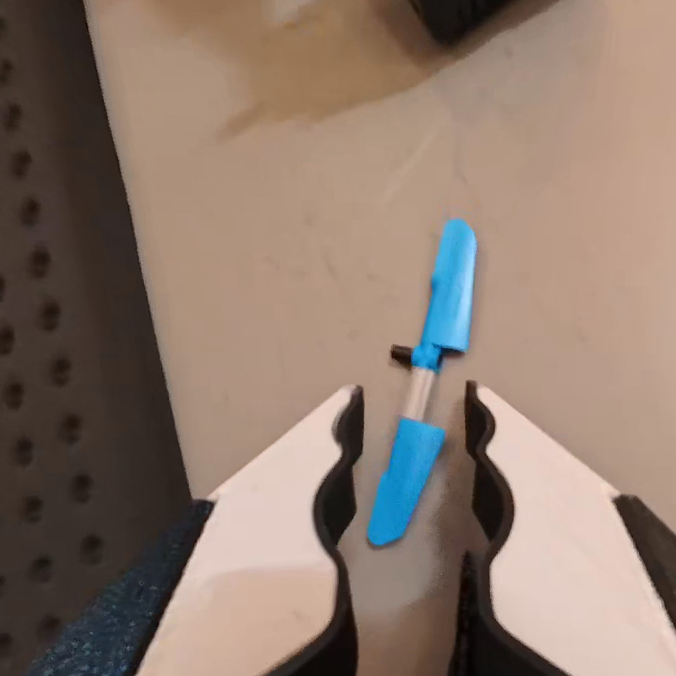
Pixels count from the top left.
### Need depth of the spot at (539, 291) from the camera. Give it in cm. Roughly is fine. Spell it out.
Sixteen centimetres.

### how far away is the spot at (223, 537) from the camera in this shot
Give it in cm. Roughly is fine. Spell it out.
Eight centimetres.

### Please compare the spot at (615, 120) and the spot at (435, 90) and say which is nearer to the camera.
The spot at (615, 120).

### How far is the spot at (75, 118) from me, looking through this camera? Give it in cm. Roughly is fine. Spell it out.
Twenty-five centimetres.

